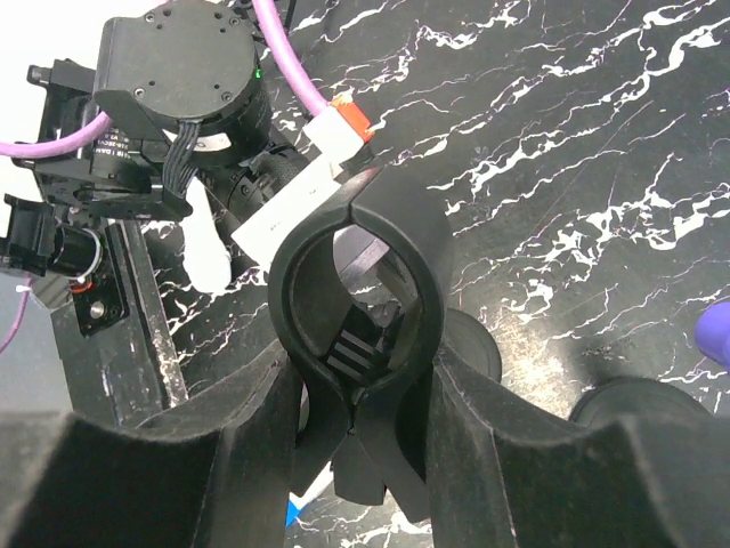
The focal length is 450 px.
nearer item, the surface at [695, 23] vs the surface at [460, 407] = surface at [460, 407]
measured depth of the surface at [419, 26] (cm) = 50.2
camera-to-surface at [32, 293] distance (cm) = 59.0
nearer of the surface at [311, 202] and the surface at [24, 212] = surface at [311, 202]
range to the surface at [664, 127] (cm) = 40.9
